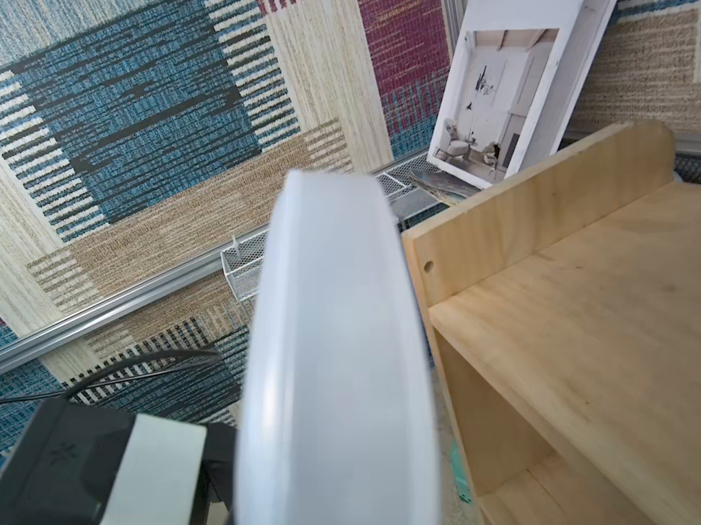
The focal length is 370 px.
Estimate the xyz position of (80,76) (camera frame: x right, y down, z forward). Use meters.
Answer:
(-0.357, -0.229, 0.463)

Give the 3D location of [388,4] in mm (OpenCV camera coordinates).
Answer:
(53, -363, 586)

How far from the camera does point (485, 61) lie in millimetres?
481

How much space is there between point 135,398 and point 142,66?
20.61 inches

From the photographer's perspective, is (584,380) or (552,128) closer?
(584,380)

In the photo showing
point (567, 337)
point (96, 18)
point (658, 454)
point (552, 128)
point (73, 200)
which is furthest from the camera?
point (73, 200)

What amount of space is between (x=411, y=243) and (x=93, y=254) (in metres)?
0.529

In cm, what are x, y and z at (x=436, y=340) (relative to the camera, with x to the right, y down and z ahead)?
(6.0, 5.3, 27.3)

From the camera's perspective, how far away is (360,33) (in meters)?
0.585

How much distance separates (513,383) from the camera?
19.5cm

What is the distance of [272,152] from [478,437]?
46.6 cm

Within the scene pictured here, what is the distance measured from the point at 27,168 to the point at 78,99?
11.4 centimetres

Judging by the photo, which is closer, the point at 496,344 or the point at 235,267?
the point at 496,344

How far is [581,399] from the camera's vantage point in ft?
0.580

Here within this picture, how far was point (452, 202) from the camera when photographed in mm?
459

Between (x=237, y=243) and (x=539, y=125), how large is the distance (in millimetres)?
429

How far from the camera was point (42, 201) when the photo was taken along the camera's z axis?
0.489 m

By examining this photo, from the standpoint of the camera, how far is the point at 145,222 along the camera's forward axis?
552 mm

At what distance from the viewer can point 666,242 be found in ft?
0.799

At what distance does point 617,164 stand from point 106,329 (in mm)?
684

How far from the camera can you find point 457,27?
24.47 inches

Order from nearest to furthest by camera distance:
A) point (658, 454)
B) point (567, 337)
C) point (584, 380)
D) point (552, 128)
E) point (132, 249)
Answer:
1. point (658, 454)
2. point (584, 380)
3. point (567, 337)
4. point (552, 128)
5. point (132, 249)

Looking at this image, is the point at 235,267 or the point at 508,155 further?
the point at 235,267
